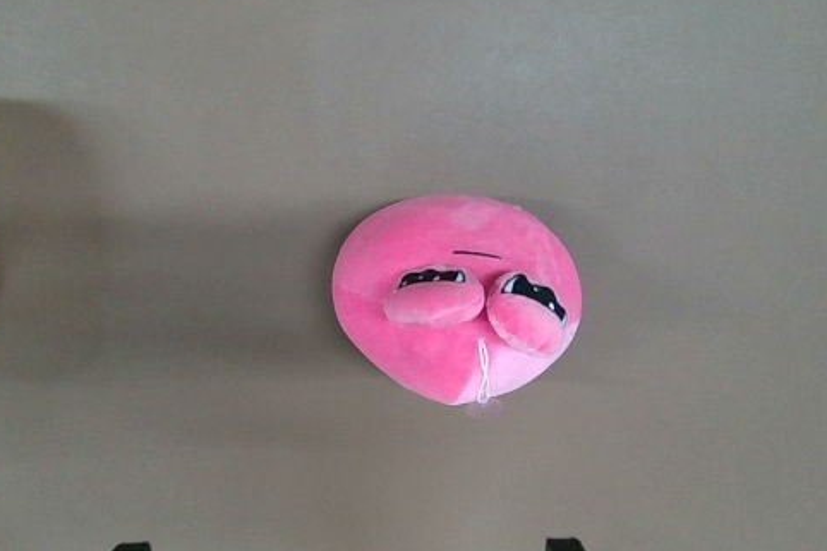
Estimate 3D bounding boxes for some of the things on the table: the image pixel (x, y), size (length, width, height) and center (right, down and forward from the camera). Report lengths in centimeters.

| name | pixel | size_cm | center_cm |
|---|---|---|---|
| pink plush toy | [457, 299] | [15.9, 15.2, 18.2] | [3.0, 1.0, 48.9] |

